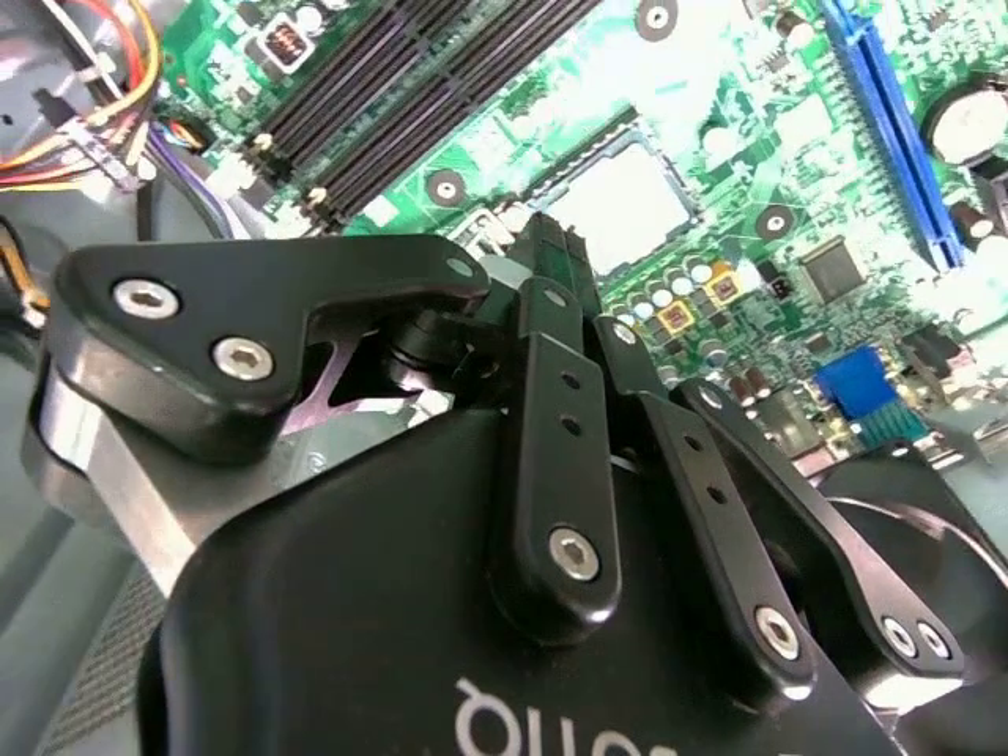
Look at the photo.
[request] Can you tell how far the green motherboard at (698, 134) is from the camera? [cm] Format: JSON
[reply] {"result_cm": 18}
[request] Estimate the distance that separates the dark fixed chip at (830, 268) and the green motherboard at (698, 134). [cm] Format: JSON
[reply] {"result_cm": 7}
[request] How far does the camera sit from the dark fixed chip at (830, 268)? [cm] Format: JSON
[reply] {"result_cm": 21}
